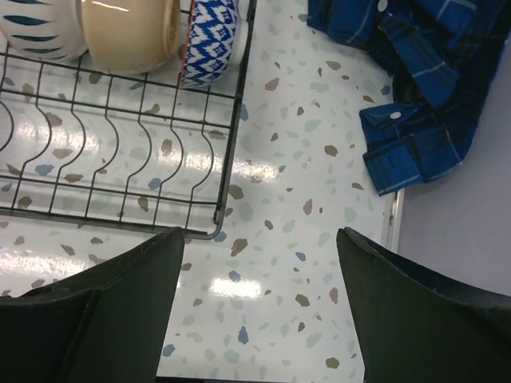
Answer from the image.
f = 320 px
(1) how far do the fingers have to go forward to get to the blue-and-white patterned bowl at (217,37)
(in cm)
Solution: 20.6 centimeters
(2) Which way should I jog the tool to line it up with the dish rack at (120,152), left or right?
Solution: left
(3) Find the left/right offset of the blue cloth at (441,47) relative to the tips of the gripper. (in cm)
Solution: right: 18.3 centimeters
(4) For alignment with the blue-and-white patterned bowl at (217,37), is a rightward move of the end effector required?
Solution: no
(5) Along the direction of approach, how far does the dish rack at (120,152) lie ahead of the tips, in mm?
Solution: 191 millimeters
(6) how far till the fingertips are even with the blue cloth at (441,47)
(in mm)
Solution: 237 millimeters
